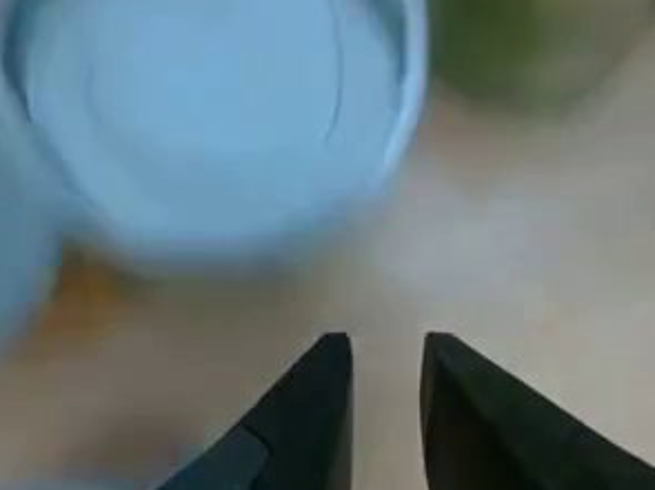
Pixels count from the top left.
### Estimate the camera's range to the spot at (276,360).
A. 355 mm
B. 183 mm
B

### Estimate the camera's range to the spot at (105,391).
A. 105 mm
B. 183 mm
B

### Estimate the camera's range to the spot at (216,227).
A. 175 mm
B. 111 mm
B

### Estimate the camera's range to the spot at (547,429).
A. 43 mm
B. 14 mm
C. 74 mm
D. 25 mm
C

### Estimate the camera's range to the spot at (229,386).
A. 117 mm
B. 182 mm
B

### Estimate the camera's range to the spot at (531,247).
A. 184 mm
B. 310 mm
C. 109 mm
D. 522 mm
A

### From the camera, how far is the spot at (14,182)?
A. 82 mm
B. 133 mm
B

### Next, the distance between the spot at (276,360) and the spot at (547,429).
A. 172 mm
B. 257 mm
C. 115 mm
C

